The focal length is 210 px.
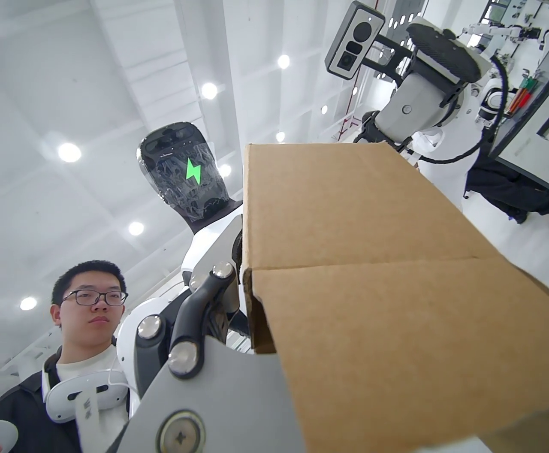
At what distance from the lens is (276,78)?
12.838ft

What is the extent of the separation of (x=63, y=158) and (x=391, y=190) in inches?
156.17

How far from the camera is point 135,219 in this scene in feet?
12.398

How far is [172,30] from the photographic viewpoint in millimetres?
2753

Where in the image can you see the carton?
(364, 278)

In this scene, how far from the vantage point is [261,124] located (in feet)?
13.853

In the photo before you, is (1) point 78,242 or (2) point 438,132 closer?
(2) point 438,132

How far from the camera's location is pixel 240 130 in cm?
389.5

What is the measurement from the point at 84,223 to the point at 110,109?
1.842 m

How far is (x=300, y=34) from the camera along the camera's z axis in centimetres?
372.3

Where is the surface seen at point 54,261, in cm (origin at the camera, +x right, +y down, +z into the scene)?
(-345.1, 66.8, 322.3)

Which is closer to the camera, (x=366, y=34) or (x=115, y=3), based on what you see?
(x=366, y=34)

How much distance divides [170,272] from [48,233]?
7.333 ft

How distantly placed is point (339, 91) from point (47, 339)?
27.577 feet

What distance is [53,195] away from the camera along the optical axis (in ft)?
9.331

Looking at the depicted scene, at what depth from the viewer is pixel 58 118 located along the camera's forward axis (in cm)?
248.5

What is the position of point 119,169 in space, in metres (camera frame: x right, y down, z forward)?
(-2.328, -0.812, 3.229)

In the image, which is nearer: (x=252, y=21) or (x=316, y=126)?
(x=252, y=21)
